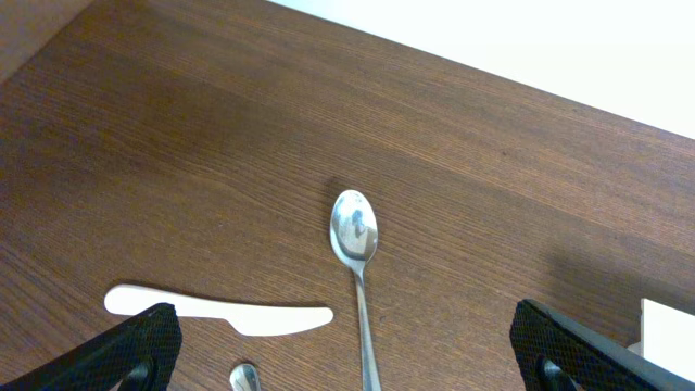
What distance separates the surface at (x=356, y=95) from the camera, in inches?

It's 15.1 inches away.

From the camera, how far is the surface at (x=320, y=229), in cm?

Roughly 31.4 centimetres from the viewpoint.

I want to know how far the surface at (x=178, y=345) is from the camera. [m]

It's roughly 0.096 metres from the lens.

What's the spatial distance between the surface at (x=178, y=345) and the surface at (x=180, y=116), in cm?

Just about 31.6 centimetres.

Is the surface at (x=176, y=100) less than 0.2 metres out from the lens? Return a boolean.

False

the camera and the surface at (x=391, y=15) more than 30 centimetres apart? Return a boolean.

True

